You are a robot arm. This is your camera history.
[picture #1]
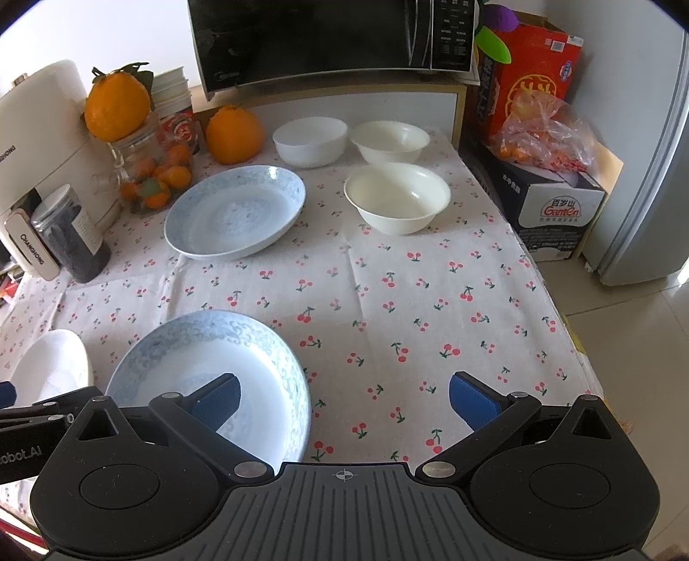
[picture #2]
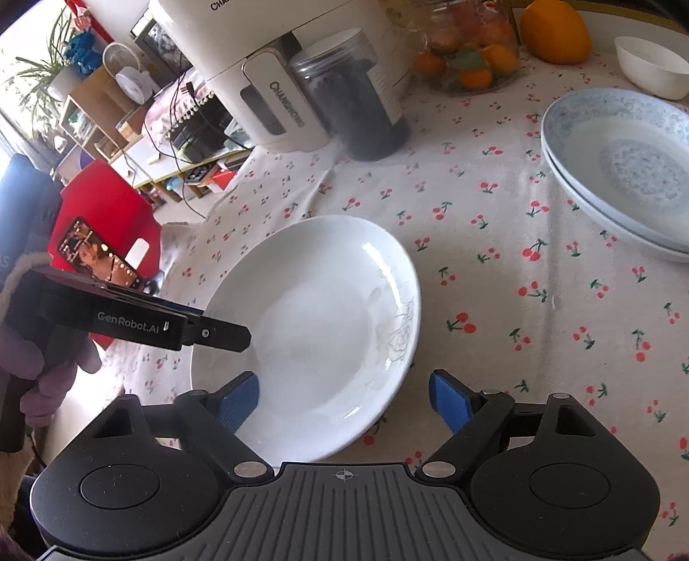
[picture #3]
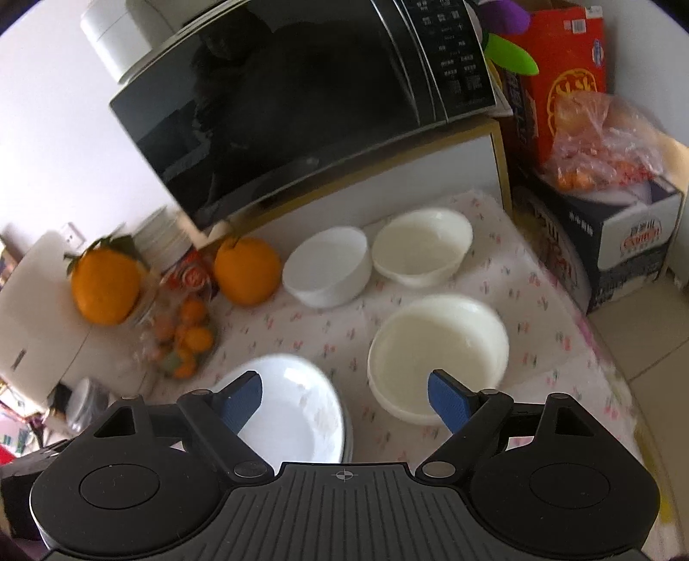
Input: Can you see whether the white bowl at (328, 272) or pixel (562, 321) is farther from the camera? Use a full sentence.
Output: In this photo, of the white bowl at (328, 272) and pixel (562, 321), the more distant one is the white bowl at (328, 272).
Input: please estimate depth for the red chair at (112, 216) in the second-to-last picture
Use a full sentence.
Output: From the lens, the red chair at (112, 216) in the second-to-last picture is about 42.2 centimetres away.
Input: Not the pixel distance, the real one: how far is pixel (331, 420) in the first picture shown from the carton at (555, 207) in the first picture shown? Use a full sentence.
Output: The actual distance between pixel (331, 420) in the first picture shown and the carton at (555, 207) in the first picture shown is close to 66.7 centimetres.
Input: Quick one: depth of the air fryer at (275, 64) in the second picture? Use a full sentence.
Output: The depth of the air fryer at (275, 64) in the second picture is 21.8 centimetres.
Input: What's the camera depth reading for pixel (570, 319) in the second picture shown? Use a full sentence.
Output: Pixel (570, 319) in the second picture shown appears at a camera distance of 14.6 centimetres.
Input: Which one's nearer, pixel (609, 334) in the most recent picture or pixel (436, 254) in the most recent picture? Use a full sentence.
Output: Of pixel (436, 254) in the most recent picture and pixel (609, 334) in the most recent picture, the one nearer the lens is pixel (436, 254) in the most recent picture.
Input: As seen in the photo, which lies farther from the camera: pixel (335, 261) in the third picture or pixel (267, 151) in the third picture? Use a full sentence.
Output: Comparing how far pixel (335, 261) in the third picture and pixel (267, 151) in the third picture are from the camera, the farther is pixel (335, 261) in the third picture.
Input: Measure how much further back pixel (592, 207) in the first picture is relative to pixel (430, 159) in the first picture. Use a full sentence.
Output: The additional distance from the camera to pixel (592, 207) in the first picture, beyond pixel (430, 159) in the first picture, is 13.5 centimetres.
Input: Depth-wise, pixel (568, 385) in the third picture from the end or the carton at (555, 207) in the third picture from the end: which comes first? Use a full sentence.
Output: Comparing pixel (568, 385) in the third picture from the end and the carton at (555, 207) in the third picture from the end, the smaller distance from the camera belongs to pixel (568, 385) in the third picture from the end.
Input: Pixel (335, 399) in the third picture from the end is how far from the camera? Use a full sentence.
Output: In camera coordinates, pixel (335, 399) in the third picture from the end has a depth of 23.5 centimetres.
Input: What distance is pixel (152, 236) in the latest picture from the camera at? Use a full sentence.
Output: Pixel (152, 236) in the latest picture sits 39.7 centimetres from the camera.
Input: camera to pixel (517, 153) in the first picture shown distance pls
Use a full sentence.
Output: Pixel (517, 153) in the first picture shown lies at roughly 57.5 centimetres from the camera.
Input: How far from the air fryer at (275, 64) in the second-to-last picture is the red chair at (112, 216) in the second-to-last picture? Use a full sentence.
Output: Measured point to point, the red chair at (112, 216) in the second-to-last picture and the air fryer at (275, 64) in the second-to-last picture are 39.3 centimetres apart.
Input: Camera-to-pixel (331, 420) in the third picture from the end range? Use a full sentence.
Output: The z-distance from the camera to pixel (331, 420) in the third picture from the end is 22.5 centimetres.
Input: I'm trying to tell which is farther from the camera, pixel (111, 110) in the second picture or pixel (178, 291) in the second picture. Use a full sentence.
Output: Measured from the camera, the farther of pixel (111, 110) in the second picture and pixel (178, 291) in the second picture is pixel (111, 110) in the second picture.
